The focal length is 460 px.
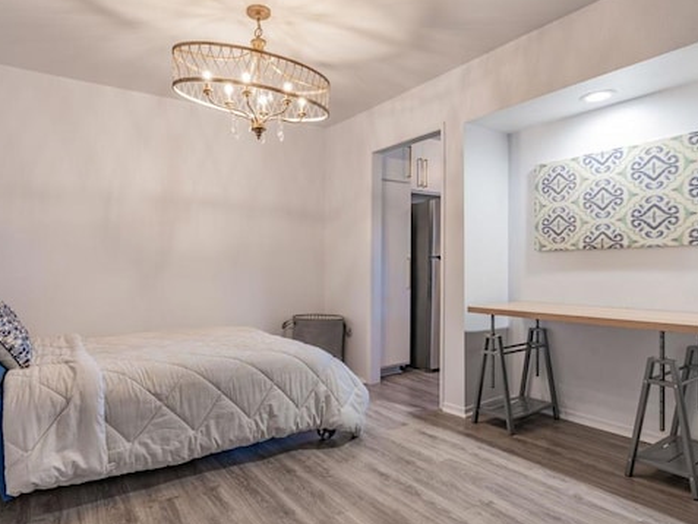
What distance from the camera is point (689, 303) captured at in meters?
2.84

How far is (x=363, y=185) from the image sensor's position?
4.28 metres

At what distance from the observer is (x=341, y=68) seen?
3310mm

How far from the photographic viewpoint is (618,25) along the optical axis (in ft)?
8.37

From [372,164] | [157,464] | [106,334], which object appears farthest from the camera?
[372,164]

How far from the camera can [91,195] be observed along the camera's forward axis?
3423 millimetres

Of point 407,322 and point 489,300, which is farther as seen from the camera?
point 407,322

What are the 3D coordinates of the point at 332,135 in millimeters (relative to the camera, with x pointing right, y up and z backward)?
(-175, 1287, -4646)

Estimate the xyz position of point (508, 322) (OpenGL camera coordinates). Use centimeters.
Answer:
(122, -47, -369)

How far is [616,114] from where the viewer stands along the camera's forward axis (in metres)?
3.14

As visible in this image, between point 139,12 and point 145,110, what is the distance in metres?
1.30

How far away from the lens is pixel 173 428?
7.18 ft

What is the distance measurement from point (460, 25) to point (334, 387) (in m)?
2.27

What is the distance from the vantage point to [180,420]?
2.21 meters

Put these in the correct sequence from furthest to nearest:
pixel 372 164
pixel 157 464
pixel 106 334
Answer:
pixel 372 164, pixel 106 334, pixel 157 464

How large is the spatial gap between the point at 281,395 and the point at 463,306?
150cm

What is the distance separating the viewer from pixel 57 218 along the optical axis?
10.8 feet

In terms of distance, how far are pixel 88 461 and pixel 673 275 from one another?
130 inches

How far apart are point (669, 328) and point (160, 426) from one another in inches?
97.0

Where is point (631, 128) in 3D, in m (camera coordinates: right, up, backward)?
(1.78, 0.85, -3.08)

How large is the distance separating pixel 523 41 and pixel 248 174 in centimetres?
244

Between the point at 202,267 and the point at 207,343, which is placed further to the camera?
the point at 202,267

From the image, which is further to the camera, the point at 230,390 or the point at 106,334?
the point at 106,334
